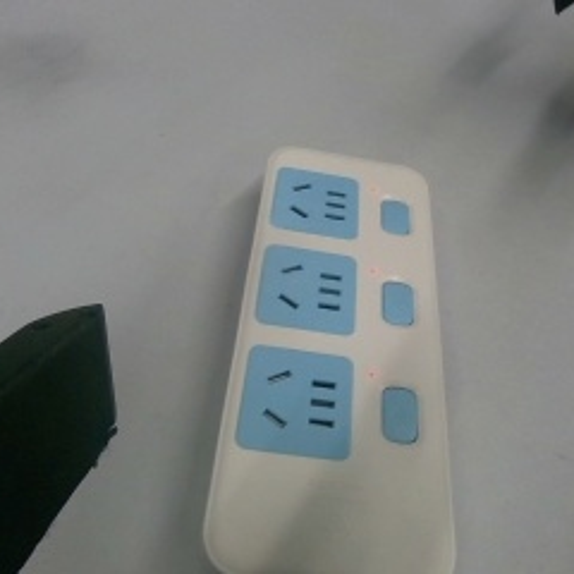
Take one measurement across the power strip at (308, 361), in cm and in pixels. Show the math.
Actual size ≈ 6.8 cm
Edge pixels: (233, 361), (441, 361)
Size in pixels = 441 - 233 = 208 px
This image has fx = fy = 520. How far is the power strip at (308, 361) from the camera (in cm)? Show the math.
Distance from the camera = focal length × actual size / size in pixels = 520 × 6.8 / 208 = 17.0 cm
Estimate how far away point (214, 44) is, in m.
0.30
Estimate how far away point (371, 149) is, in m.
0.27
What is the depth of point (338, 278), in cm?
18.5
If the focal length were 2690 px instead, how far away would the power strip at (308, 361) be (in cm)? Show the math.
Distance from the camera = focal length × actual size / size in pixels = 2690 × 6.8 / 208 = 87.9 cm
